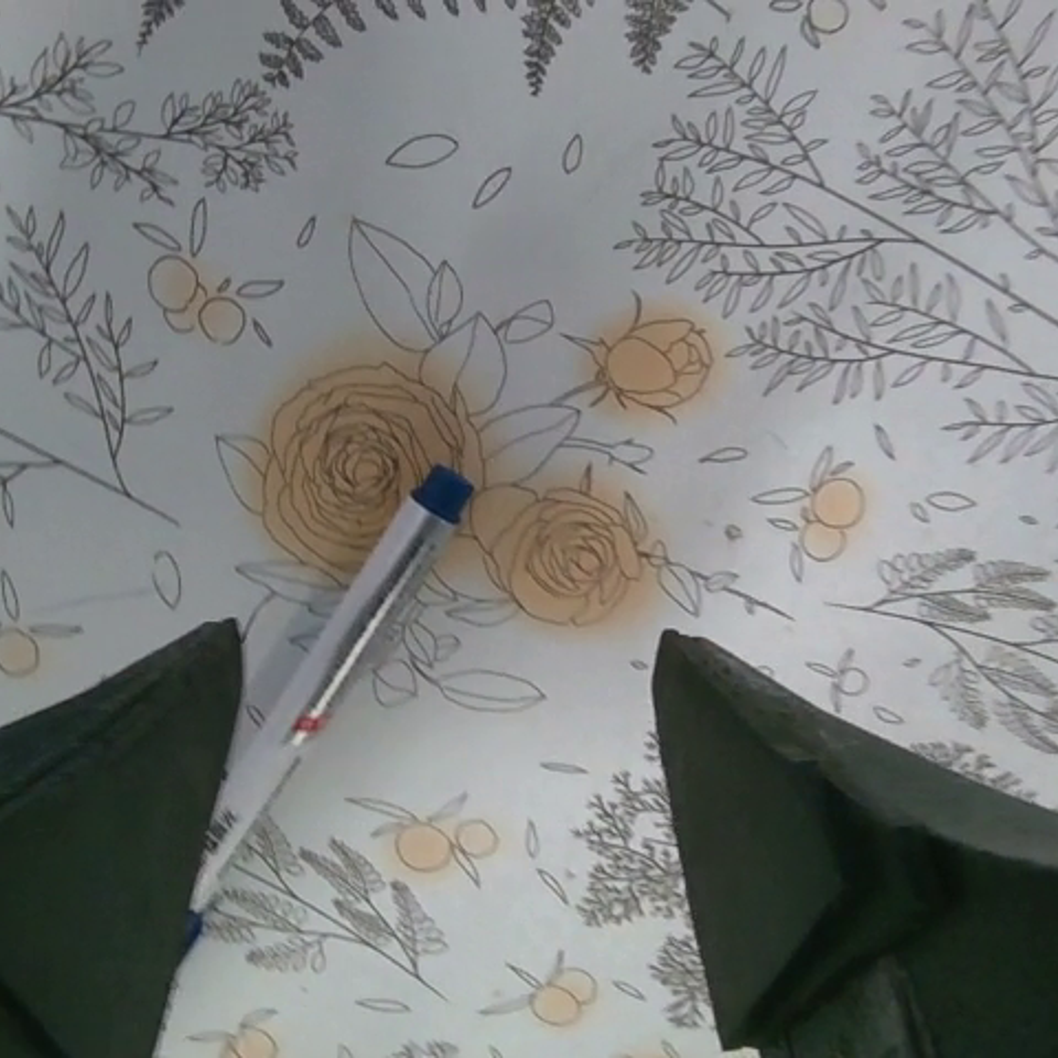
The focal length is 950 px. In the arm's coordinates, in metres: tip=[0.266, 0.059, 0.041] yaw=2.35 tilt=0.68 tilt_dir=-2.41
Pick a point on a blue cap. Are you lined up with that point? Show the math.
Blue cap: at (446, 490)
Where the gripper would land if lowered vertically: (436, 601)
Offset right in the image ≈ 0.001 m
Offset up in the image ≈ 0.023 m
Image right, in the arm's axes = (cos(yaw), sin(yaw)) = (cos(2.35), sin(2.35)) = (-0.703, 0.711)
Image up, in the arm's axes = (-sin(yaw), cos(yaw)) = (-0.711, -0.703)
Move = offset right * image right + offset up * image up = 0.001 * (-0.703, 0.711) + 0.023 * (-0.711, -0.703) = (-0.017, -0.015) m
Goal = tip + move = (0.266, 0.059) + (-0.017, -0.015) = (0.249, 0.044) m
Length of the move = sqrt((-0.017)^2 + (-0.015)^2) = 0.023 m
Lined up (within 0.02 m)? 0.023 >= 0.02, so no
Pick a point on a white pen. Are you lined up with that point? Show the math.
White pen: at (362, 629)
Where the gripper would land if lowered vertically: (436, 601)
Offset right in the image ≈ -0.013 m
Offset up in the image ≈ -0.004 m
Image right, in the arm's axes = (cos(yaw), sin(yaw)) = (cos(2.35), sin(2.35)) = (-0.703, 0.711)
Image up, in the arm's axes = (-sin(yaw), cos(yaw)) = (-0.711, -0.703)
Move = offset right * image right + offset up * image up = -0.013 * (-0.703, 0.711) + (-0.004) * (-0.711, -0.703) = (0.012, -0.006) m
Goal = tip + move = (0.266, 0.059) + (0.012, -0.006) = (0.278, 0.053) m
Length of the move = sqrt(0.012^2 + (-0.006)^2) = 0.013 m
Lined up (within 0.02 m)? 0.013 < 0.02, so yes
